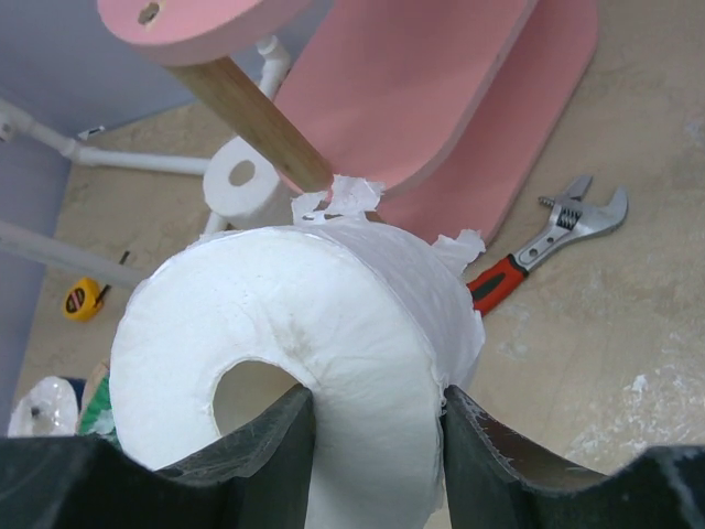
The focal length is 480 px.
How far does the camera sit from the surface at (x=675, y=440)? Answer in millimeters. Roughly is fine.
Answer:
Close to 377 mm.
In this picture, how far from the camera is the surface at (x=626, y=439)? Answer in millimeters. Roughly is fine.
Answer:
Around 393 mm.
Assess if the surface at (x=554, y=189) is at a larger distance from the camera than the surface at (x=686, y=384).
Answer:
Yep
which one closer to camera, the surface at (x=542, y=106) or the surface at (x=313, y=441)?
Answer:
The surface at (x=313, y=441) is nearer the lens.
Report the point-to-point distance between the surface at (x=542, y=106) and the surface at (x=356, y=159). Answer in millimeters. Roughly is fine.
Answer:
257 mm or so.
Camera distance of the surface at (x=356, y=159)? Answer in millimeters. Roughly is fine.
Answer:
I'd say 371 mm.
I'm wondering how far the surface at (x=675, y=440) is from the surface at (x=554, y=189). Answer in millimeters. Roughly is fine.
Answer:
approx 261 mm
